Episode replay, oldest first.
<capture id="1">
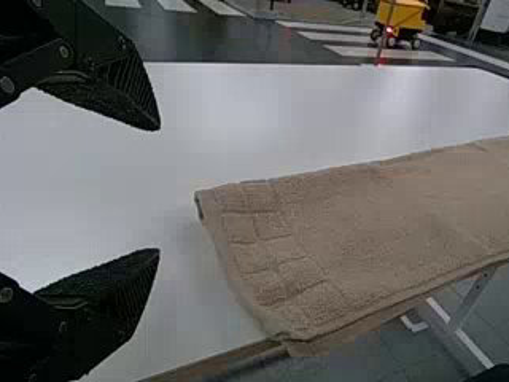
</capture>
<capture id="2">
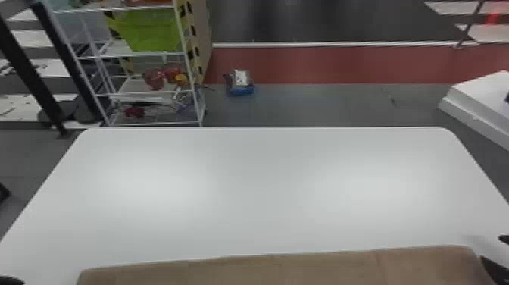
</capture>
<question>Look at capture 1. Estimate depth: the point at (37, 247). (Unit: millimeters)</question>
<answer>approx. 261 millimetres</answer>
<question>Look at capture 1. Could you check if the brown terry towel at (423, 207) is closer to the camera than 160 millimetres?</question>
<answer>no</answer>
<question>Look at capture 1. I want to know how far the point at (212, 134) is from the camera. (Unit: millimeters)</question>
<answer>approx. 436 millimetres</answer>
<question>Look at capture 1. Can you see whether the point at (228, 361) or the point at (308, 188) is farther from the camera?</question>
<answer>the point at (308, 188)</answer>
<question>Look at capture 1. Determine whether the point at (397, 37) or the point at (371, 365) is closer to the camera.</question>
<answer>the point at (371, 365)</answer>
